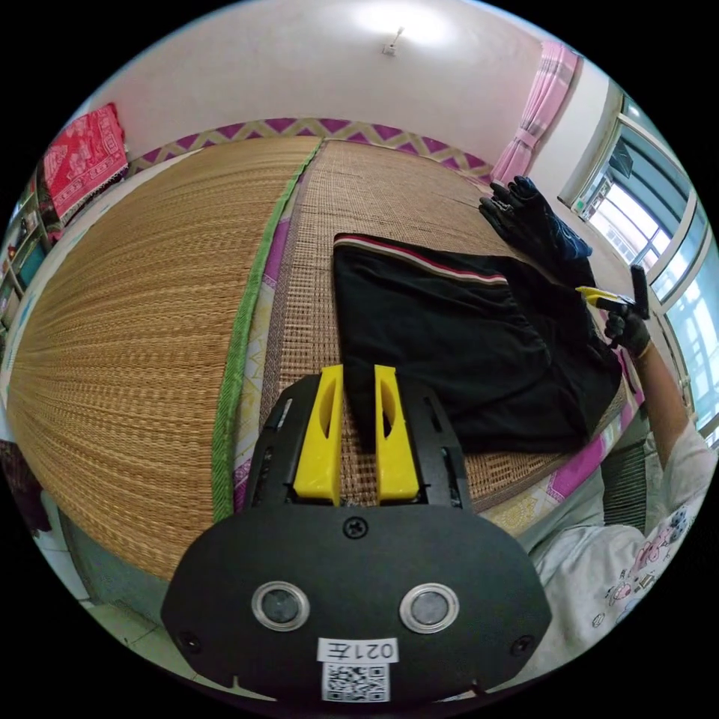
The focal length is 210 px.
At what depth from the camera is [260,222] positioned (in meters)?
0.244

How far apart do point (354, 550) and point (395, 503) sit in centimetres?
2.4

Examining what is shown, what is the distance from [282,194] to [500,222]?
555 millimetres

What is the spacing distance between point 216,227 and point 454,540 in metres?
0.396

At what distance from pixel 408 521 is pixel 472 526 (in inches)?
0.75

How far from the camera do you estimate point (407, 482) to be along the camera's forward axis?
0.064 meters

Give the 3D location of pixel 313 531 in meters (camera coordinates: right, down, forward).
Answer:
(-0.014, 0.044, 0.044)

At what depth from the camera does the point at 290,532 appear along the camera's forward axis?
1.72 inches

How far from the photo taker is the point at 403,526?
1.81 inches

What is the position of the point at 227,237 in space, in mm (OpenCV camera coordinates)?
(-187, -173, 219)

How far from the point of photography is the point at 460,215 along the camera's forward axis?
0.443 meters

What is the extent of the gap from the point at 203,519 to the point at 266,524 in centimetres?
11.3

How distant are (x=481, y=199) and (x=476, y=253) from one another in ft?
1.356

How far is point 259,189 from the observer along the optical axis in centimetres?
30.5

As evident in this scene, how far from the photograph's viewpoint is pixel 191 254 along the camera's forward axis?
195 mm

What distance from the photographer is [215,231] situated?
0.728 ft

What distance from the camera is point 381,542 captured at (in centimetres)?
4.3

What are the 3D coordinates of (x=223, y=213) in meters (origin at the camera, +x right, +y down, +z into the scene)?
(-0.233, -0.250, 0.246)
